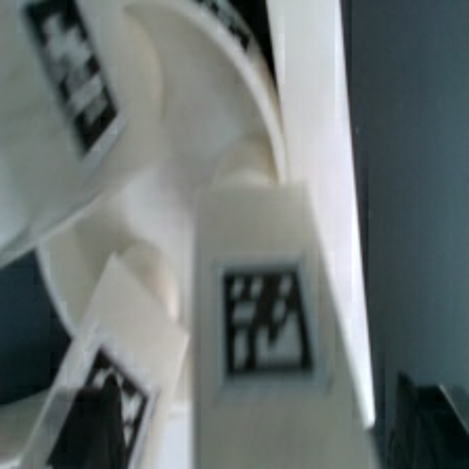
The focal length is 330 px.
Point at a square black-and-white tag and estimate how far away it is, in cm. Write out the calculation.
Location: (266, 333)
Endpoints: (222, 324), (308, 324)
Size in the image = 308 - 222 = 86 px
True size ≈ 2.0 cm
Distance from the camera = focal length × true size / size in the image = 330 × 2.0 / 86 = 7.7 cm
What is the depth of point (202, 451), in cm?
6.6
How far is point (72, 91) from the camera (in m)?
0.073
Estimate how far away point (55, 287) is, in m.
0.137
